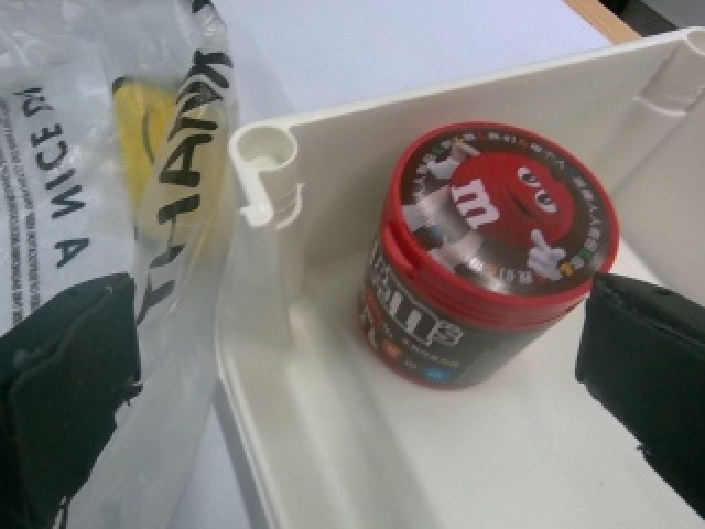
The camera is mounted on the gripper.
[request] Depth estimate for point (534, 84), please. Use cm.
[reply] Point (534, 84) sits about 16.8cm away.
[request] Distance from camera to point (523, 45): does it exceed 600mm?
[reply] no
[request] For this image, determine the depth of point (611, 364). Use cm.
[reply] Looks like 8.5cm.
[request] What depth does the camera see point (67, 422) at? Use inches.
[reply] It's roughly 2.4in from the lens.
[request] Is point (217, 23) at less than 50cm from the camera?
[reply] yes
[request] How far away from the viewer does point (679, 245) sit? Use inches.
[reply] 8.5in or so.
